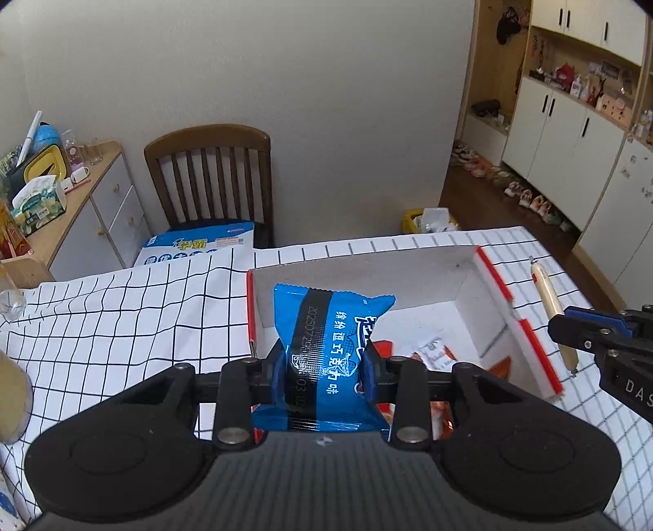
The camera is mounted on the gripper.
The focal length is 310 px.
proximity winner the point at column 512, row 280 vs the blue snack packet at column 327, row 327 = blue snack packet at column 327, row 327
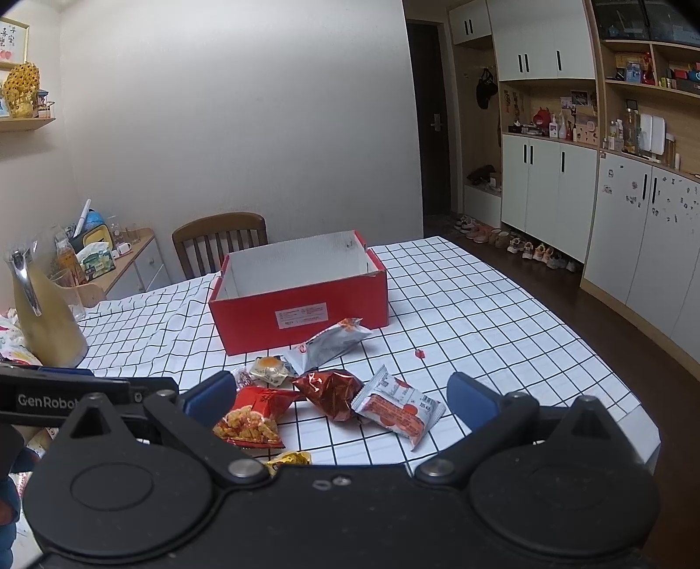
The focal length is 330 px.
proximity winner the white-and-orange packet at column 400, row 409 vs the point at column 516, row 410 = point at column 516, row 410
